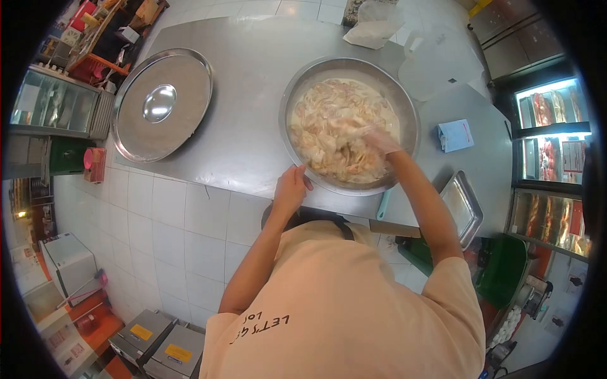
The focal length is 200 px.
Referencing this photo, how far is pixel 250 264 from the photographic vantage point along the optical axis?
361 millimetres

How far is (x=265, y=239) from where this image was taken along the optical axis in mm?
373

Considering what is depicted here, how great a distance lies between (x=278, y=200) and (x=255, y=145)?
23.7 centimetres

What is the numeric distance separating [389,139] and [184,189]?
1482 millimetres

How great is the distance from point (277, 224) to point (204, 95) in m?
0.508

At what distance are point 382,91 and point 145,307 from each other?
269.9 centimetres

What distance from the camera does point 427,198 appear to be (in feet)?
1.094

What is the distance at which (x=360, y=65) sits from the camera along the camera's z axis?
437mm

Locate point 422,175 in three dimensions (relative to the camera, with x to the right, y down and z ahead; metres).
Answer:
(0.250, -0.032, 0.341)

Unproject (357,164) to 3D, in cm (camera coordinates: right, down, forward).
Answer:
(13.8, -6.2, 44.7)

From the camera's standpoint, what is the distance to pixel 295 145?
0.492 m

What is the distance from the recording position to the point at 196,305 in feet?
4.609

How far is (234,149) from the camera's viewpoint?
1.816 ft

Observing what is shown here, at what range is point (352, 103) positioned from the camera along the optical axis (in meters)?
0.507

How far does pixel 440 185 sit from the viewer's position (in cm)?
57.5

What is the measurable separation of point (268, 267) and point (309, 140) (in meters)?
0.311

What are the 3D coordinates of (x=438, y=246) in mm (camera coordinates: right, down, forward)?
(279, 112, 309)

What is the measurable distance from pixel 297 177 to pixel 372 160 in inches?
7.13
